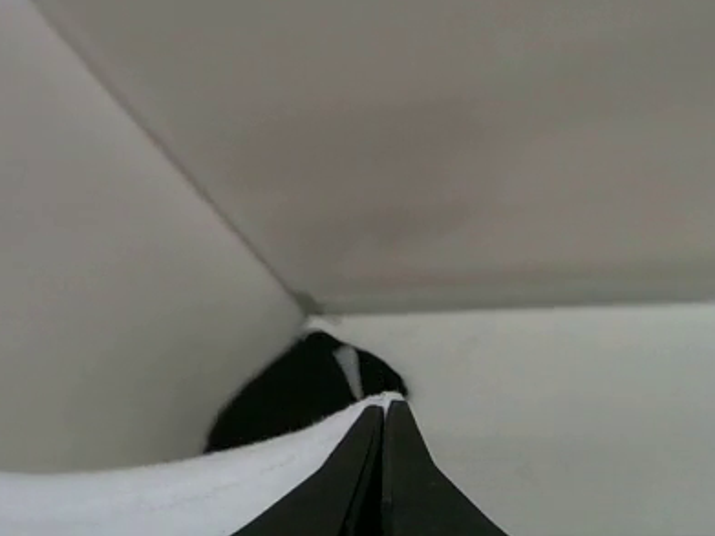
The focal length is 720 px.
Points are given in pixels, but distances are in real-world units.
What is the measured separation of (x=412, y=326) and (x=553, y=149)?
331mm

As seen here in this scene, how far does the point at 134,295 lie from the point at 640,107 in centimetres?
65.4

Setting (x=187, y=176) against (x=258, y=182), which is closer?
(x=258, y=182)

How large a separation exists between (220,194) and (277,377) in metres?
0.271

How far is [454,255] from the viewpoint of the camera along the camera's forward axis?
2.850 feet

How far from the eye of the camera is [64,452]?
857 mm

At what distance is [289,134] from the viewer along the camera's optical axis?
0.818 metres

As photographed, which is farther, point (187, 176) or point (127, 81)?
point (187, 176)

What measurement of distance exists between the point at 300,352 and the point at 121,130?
1.207 ft

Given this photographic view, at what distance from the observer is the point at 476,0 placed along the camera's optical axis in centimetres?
58.4

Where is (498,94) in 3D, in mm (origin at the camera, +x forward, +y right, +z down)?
(647, 126, -154)

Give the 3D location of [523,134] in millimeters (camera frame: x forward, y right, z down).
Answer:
(672, 155, -124)

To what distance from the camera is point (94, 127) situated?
0.923 m

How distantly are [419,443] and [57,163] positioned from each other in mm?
859

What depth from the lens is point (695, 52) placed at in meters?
0.535

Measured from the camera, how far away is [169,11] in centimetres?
74.6

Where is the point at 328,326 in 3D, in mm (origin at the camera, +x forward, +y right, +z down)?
(1019, -40, 84)

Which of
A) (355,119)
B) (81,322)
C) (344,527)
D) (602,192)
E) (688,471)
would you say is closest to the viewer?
(344,527)

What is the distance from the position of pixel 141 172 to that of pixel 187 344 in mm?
236

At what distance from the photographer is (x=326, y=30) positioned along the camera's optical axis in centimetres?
67.6

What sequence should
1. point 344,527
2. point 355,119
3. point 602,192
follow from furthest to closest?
point 355,119
point 602,192
point 344,527

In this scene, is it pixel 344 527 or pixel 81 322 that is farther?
pixel 81 322

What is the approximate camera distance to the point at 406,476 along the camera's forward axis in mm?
101
